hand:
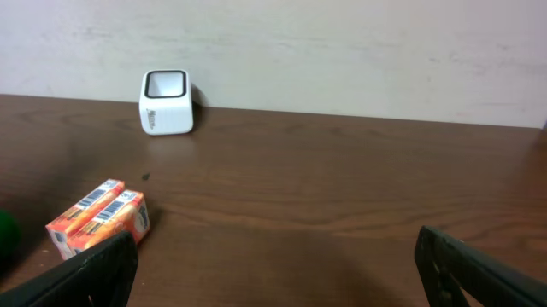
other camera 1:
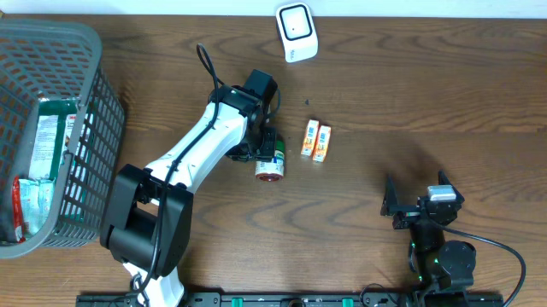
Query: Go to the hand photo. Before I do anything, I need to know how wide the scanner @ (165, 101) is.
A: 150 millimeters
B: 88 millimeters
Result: B: 88 millimeters
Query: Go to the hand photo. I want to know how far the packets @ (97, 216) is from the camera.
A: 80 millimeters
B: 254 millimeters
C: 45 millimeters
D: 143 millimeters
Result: B: 254 millimeters
